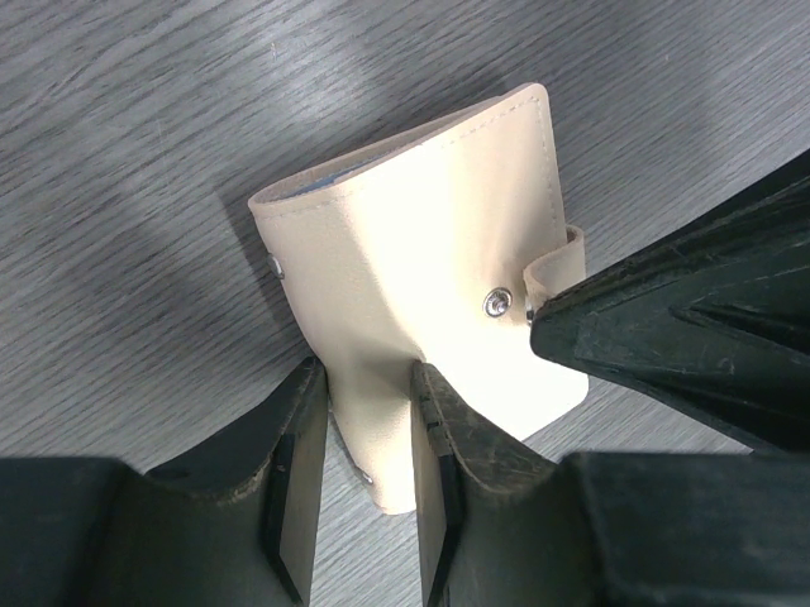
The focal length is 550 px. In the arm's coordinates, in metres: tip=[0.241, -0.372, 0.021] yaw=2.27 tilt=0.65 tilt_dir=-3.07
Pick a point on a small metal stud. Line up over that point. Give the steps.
Small metal stud: pixel (499, 300)
Where the gripper would land: (362, 372)
Error right in the picture ≈ 0.035 m
Error up in the picture ≈ 0.019 m
Picture right, in the arm's axes = (cos(yaw), sin(yaw)) = (cos(2.27), sin(2.27)) = (-0.644, 0.765)
Picture up, in the arm's axes = (-sin(yaw), cos(yaw)) = (-0.765, -0.644)
Move = error right × picture right + error up × picture up = 0.035 × (-0.644, 0.765) + 0.019 × (-0.765, -0.644) = (-0.037, 0.015) m
Goal = tip + move = (0.241, -0.372) + (-0.037, 0.015) = (0.204, -0.357) m
Distance to move = √((-0.037)² + 0.015²) = 0.040 m
Lined up to begin with (within 0.02 m)? 0.040 ≥ 0.02, so no
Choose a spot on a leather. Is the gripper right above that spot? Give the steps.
Leather: pixel (417, 224)
Where the gripper would land: (362, 372)
Error right in the picture ≈ 0.007 m
Error up in the picture ≈ 0.042 m
Picture right, in the arm's axes = (cos(yaw), sin(yaw)) = (cos(2.27), sin(2.27)) = (-0.644, 0.765)
Picture up, in the arm's axes = (-sin(yaw), cos(yaw)) = (-0.765, -0.644)
Move = error right × picture right + error up × picture up = 0.007 × (-0.644, 0.765) + 0.042 × (-0.765, -0.644) = (-0.037, -0.022) m
Goal = tip + move = (0.241, -0.372) + (-0.037, -0.022) = (0.204, -0.394) m
Distance to move = √((-0.037)² + (-0.022)²) = 0.043 m
Lined up (within 0.02 m)? 0.043 ≥ 0.02, so no
